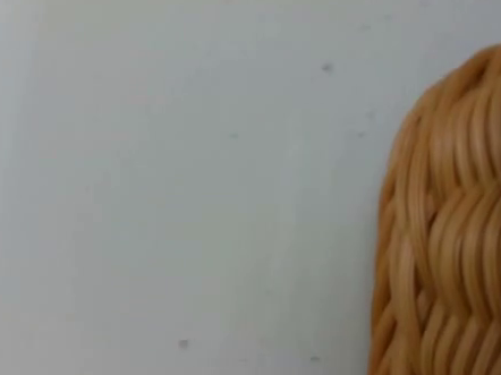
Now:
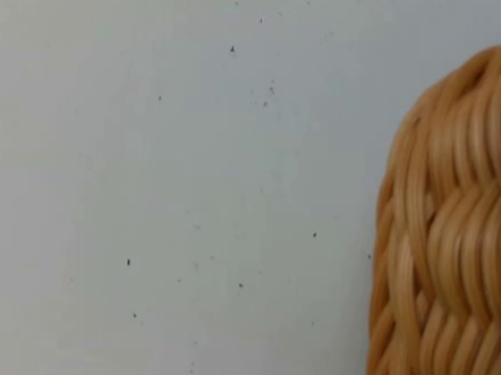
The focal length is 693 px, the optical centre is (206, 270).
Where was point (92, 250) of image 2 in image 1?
[76, 340]
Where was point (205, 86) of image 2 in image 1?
[208, 138]
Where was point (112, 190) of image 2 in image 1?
[99, 267]
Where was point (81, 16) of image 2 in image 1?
[58, 61]
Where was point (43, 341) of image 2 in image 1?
out of view
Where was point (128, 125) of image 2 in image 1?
[117, 187]
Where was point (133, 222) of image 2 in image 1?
[123, 302]
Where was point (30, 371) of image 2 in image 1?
out of view
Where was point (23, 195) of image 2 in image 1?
out of view
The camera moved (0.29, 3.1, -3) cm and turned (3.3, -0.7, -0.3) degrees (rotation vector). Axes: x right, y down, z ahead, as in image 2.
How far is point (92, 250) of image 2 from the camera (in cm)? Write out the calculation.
Match in image 1: (76, 340)
Lens distortion: small
With the camera's turn undone = (76, 340) rotated by (-3.3, 0.7, 0.3) degrees = (83, 380)
Shift in y = 380 − 250 = 130 px
Pixels from centre = 380 − 270 = 110 px
Depth = (focal length × move down − pixels from centre × move ahead) ÷ shift = (693 × 3.1 − 110 × (-3)) ÷ 130 = (2148.3 − (-330)) ÷ 130 = 2478.3 ÷ 130 = 19.1 cm
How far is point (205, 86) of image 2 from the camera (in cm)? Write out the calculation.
Match in image 1: (208, 138)
Lens distortion: small
With the camera's turn undone = (208, 138) rotated by (-3.3, 0.7, 0.3) degrees = (217, 179)
Shift in y = 179 − 86 = 93 px
Pixels from centre = 179 − 270 = -91 px
Depth = (focal length × move down − pixels from centre × move ahead) ÷ shift = (693 × 3.1 − (-91) × (-3)) ÷ 93 = (2148.3 − 273) ÷ 93 = 1875.3 ÷ 93 = 20.2 cm
